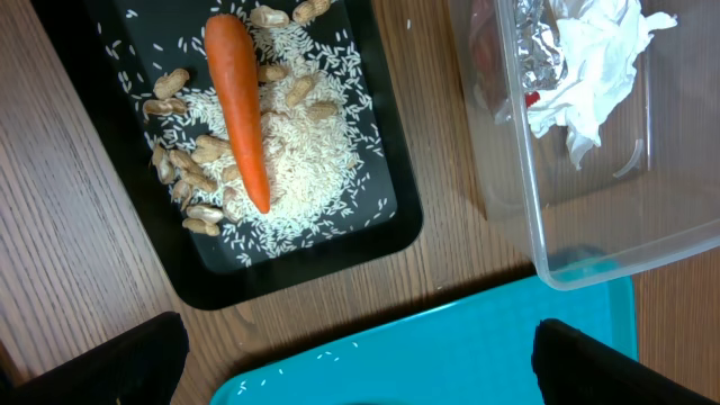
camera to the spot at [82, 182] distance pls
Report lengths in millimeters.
270mm
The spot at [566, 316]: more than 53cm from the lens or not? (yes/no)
No
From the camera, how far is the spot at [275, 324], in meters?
0.322m
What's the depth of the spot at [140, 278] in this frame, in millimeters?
294mm
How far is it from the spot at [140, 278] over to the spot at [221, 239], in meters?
0.075m
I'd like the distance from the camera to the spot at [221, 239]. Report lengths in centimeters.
29.2cm
